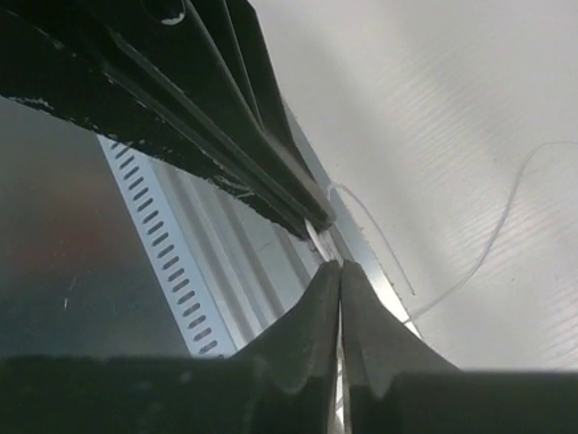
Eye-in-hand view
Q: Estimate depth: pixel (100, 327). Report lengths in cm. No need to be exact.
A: That's 46 cm.
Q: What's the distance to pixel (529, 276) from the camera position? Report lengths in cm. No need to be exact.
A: Pixel (529, 276) sits about 31 cm away.
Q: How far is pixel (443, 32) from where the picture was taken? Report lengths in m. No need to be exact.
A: That's 0.36 m.
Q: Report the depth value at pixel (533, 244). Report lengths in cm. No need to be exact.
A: It's roughly 31 cm from the lens.
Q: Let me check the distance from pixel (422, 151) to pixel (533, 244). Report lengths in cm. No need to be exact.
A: Around 10 cm.
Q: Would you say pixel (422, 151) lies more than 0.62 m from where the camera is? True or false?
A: false
